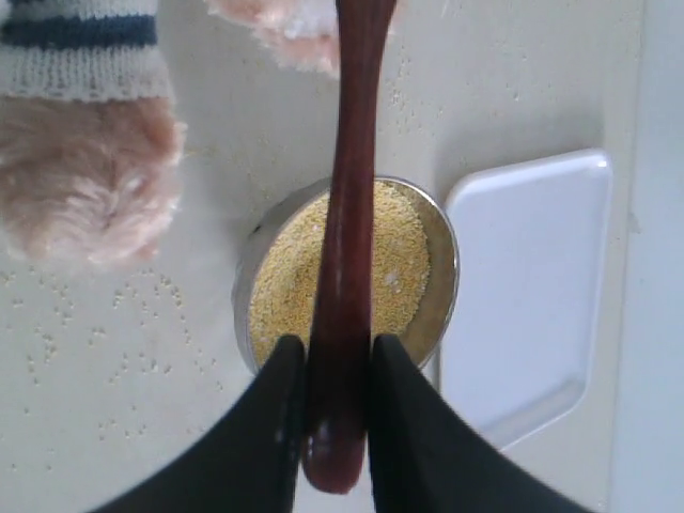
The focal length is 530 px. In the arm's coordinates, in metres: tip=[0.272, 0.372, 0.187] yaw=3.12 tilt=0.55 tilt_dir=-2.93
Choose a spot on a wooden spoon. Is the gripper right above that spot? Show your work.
Wooden spoon: pixel (340, 330)
Going straight down, the gripper lands at: (148, 219)
Offset right in the image ≈ -0.005 m (measured parallel to the ground, though from here the point appears right of the landing spot)
Offset up in the image ≈ 0.015 m (measured parallel to the ground, though from here the point appears below the landing spot)
Image right, in the arm's axes = (cos(yaw), sin(yaw)) = (cos(3.12), sin(3.12)) = (-1.000, 0.022)
Image up, in the arm's axes = (-sin(yaw), cos(yaw)) = (-0.022, -1.000)
Move = offset right × image right + offset up × image up = -0.005 × (-1.000, 0.022) + 0.015 × (-0.022, -1.000) = (0.005, -0.015) m
Goal = tip + move = (0.272, 0.372) + (0.005, -0.015) = (0.277, 0.357) m
Length of the move = √(0.005² + (-0.015)²) = 0.016 m
Lined up (within 0.02 m)? 0.016 < 0.02, so yes
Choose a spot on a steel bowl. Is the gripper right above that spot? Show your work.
Steel bowl: pixel (423, 333)
Going straight down, the gripper lands at: (148, 219)
Offset right in the image ≈ 0.147 m
Offset up in the image ≈ -0.075 m
Image right, in the arm's axes = (cos(yaw), sin(yaw)) = (cos(3.12), sin(3.12)) = (-1.000, 0.022)
Image up, in the arm's axes = (-sin(yaw), cos(yaw)) = (-0.022, -1.000)
Move = offset right × image right + offset up × image up = 0.147 × (-1.000, 0.022) + (-0.075) × (-0.022, -1.000) = (-0.145, 0.078) m
Goal = tip + move = (0.272, 0.372) + (-0.145, 0.078) = (0.127, 0.450) m
Length of the move = √((-0.145)² + 0.078²) = 0.165 m
Lined up (within 0.02 m)? 0.165 ≥ 0.02, so no
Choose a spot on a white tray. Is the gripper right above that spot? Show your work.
White tray: pixel (530, 221)
Going straight down, the gripper lands at: (148, 219)
Offset right in the image ≈ 0.305 m
Offset up in the image ≈ -0.029 m
Image right, in the arm's axes = (cos(yaw), sin(yaw)) = (cos(3.12), sin(3.12)) = (-1.000, 0.022)
Image up, in the arm's axes = (-sin(yaw), cos(yaw)) = (-0.022, -1.000)
Move = offset right × image right + offset up × image up = 0.305 × (-1.000, 0.022) + (-0.029) × (-0.022, -1.000) = (-0.304, 0.036) m
Goal = tip + move = (0.272, 0.372) + (-0.304, 0.036) = (-0.032, 0.408) m
Length of the move = √((-0.304)² + 0.036²) = 0.306 m
Lined up (within 0.02 m)? 0.306 ≥ 0.02, so no
